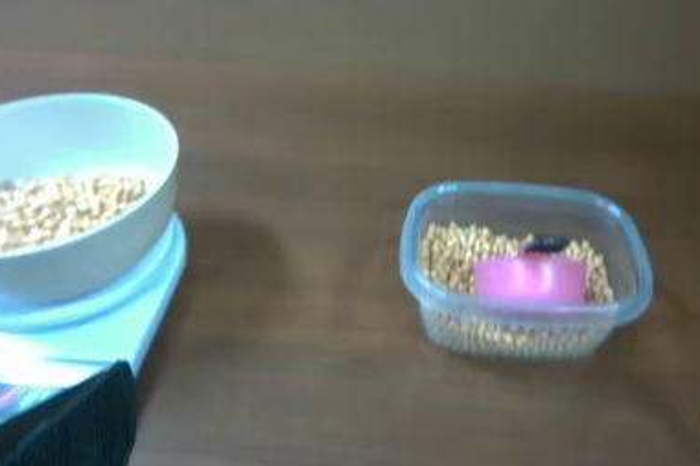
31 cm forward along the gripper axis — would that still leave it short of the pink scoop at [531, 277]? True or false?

False.

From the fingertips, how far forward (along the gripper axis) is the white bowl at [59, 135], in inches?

Roughly 13.3 in.

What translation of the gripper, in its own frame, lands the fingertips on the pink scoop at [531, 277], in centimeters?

Right 6.2 cm / down 13.0 cm / forward 23.2 cm.

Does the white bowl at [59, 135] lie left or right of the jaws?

Left.

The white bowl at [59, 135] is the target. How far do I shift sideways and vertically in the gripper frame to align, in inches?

Left 10.7 in / down 3.1 in.

